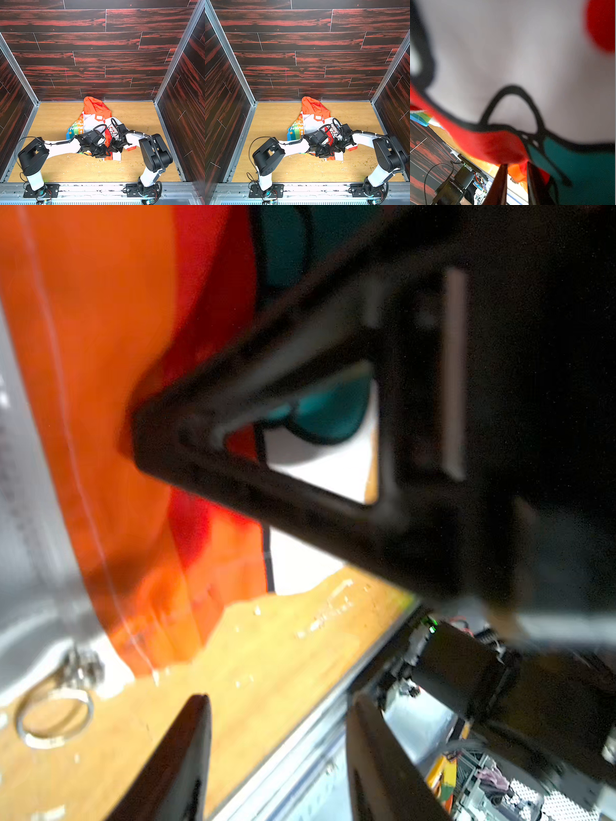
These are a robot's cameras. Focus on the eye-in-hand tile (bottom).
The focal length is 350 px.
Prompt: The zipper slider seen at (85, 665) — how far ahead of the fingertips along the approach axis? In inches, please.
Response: Around 0.7 inches.

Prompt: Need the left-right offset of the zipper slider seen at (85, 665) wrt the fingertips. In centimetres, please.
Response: Left 6.0 centimetres.

